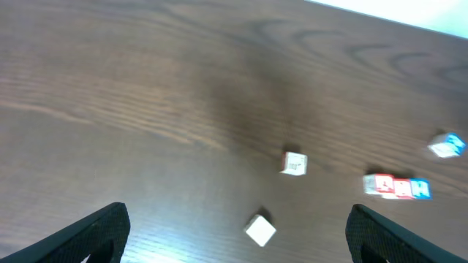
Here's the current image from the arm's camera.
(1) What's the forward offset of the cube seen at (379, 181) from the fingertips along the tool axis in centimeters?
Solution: roughly 23.1cm
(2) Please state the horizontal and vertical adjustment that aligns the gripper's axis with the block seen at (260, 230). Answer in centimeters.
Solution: 3.6cm to the right, 20.0cm down
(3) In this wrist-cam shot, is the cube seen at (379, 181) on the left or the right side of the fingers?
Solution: right
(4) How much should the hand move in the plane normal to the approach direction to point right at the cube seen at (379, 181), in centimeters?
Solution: 22.8cm to the right, 16.3cm down
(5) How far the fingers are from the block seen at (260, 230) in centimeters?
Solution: roughly 26.3cm
